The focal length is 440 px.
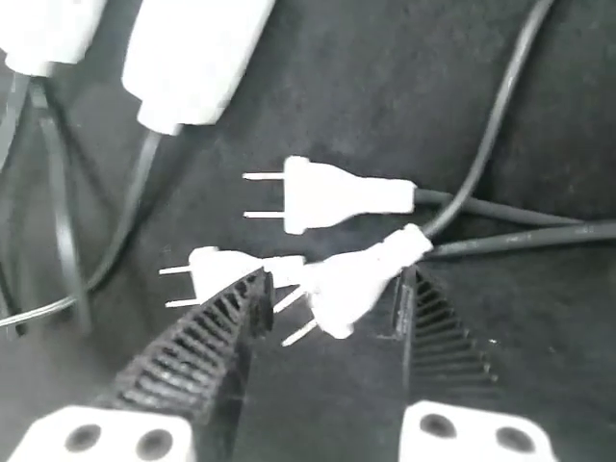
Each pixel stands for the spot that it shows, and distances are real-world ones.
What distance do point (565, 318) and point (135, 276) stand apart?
160 mm

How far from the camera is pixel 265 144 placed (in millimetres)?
153

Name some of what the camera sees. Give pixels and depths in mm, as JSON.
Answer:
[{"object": "white plugs", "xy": [332, 195], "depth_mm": 138}]

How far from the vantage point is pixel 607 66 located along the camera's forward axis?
0.366 ft

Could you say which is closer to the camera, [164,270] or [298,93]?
[298,93]

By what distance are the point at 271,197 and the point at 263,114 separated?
0.029 m

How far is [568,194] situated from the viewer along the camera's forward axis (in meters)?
0.121

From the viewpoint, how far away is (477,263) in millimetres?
133

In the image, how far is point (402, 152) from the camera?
5.33 inches

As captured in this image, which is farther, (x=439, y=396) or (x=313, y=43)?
(x=313, y=43)

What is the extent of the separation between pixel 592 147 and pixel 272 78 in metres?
0.096

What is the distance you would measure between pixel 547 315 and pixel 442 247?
0.035 m

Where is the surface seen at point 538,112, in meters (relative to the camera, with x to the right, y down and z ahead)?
(0.064, -0.031, 0.120)

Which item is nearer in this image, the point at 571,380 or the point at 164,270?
the point at 571,380

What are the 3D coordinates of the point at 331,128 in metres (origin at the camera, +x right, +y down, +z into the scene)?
(0.009, -0.031, 0.142)

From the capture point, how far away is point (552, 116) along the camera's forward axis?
0.119 metres

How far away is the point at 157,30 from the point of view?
0.134 meters

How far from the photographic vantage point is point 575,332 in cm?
12.7
